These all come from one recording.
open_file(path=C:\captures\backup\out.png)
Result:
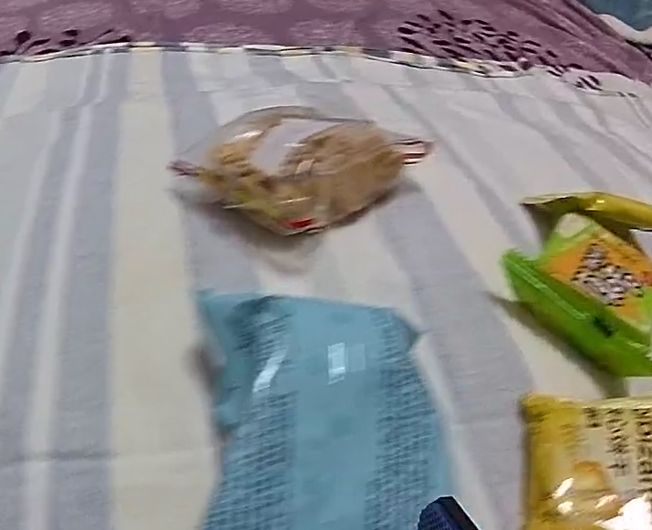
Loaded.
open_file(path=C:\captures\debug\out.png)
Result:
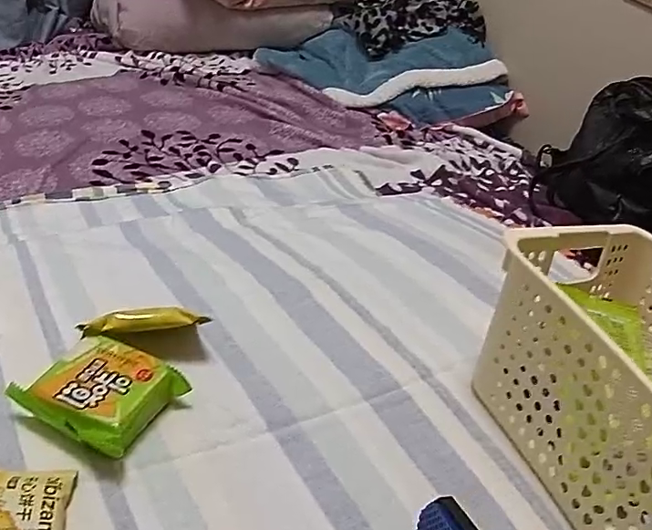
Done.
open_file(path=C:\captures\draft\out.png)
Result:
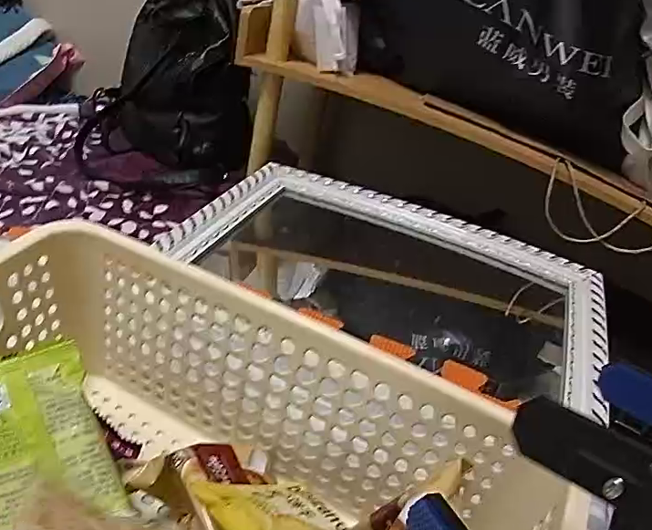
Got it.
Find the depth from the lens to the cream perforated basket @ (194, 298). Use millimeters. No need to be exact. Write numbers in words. two hundred sixty-one millimetres
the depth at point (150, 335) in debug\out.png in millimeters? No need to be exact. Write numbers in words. three hundred thirty-eight millimetres
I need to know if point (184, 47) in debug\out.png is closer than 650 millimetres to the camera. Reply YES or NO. NO
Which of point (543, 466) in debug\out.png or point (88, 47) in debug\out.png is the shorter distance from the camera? point (543, 466) in debug\out.png
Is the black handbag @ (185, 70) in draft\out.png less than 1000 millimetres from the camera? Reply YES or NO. YES
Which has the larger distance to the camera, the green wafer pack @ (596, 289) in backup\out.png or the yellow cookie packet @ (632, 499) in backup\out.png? the green wafer pack
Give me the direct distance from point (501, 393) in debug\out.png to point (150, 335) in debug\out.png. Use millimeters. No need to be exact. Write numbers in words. two hundred twenty-two millimetres
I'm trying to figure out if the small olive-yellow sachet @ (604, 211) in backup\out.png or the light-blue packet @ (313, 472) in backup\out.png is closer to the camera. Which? the light-blue packet
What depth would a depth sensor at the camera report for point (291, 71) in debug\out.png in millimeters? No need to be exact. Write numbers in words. one thousand two hundred eight millimetres
